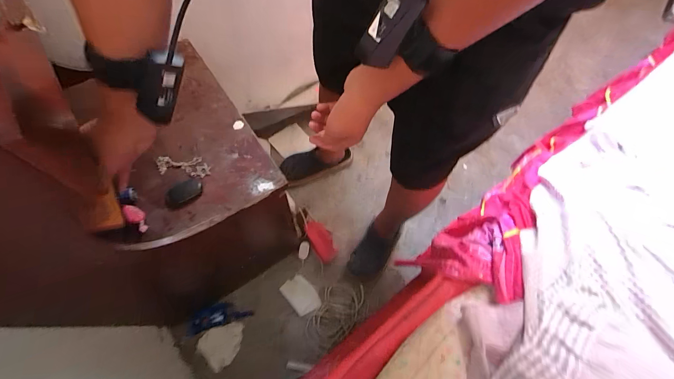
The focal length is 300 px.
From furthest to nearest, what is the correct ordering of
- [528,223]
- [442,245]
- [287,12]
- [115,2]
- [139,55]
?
[287,12] > [442,245] > [528,223] > [139,55] > [115,2]

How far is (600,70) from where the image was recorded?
142.3 centimetres

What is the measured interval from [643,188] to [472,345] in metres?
0.467

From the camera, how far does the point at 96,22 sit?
26.5cm

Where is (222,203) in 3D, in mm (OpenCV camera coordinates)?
(-190, 23, 490)

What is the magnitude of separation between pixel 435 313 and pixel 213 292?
62.9 cm

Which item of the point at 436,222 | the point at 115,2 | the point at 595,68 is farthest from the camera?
the point at 595,68

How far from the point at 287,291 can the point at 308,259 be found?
0.361 ft

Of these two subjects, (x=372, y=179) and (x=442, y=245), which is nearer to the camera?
(x=442, y=245)

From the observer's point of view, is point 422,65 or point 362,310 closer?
point 422,65

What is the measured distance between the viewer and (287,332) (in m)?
0.827

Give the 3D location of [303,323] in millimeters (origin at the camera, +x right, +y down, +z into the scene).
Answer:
(-96, 379, 836)

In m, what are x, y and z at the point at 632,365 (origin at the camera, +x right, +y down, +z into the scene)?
(0.380, 0.226, 0.381)

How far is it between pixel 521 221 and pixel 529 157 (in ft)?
0.780

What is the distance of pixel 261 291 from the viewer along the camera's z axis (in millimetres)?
872

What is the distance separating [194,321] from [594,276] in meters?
0.889

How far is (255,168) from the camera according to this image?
20.67 inches

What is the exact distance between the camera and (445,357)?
1.378ft

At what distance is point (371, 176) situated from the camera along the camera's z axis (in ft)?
3.336

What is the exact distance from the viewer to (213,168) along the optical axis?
0.519m

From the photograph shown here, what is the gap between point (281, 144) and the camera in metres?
1.069

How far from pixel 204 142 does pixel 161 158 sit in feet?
0.250

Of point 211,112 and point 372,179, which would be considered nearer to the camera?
point 211,112
